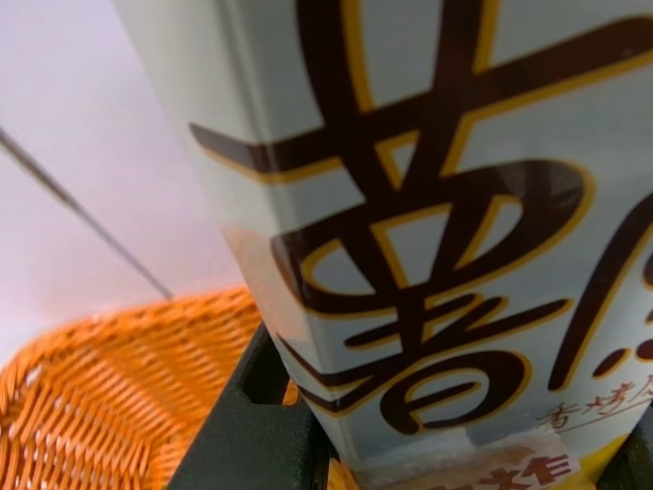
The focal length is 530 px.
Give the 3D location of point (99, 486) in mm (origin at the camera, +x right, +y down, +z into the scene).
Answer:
(-115, 125, 285)

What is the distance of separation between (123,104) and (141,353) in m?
0.133

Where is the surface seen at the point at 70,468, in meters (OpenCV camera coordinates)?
(-0.125, 0.111, 0.276)

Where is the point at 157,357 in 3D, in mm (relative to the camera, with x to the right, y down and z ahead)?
(-85, 58, 281)

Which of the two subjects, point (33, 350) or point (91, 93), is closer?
point (91, 93)

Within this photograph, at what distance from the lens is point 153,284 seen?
27.4cm

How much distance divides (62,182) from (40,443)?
13.3cm

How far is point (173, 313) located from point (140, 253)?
34 millimetres

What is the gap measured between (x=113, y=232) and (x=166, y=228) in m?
0.022

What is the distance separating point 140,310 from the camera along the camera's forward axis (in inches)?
10.84

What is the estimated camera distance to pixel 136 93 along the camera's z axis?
0.641ft

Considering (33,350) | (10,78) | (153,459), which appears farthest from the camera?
(153,459)

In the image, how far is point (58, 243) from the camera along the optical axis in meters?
0.249

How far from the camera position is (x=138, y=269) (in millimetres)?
265

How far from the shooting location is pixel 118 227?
24.4 centimetres

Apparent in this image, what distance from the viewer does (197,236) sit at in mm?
249

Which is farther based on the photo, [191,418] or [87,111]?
[191,418]

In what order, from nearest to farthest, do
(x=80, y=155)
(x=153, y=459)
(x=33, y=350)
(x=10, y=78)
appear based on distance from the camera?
(x=10, y=78) → (x=80, y=155) → (x=33, y=350) → (x=153, y=459)

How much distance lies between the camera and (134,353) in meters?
0.279

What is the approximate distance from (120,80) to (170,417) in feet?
0.639

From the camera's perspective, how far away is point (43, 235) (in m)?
0.245

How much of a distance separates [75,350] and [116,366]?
0.067 feet
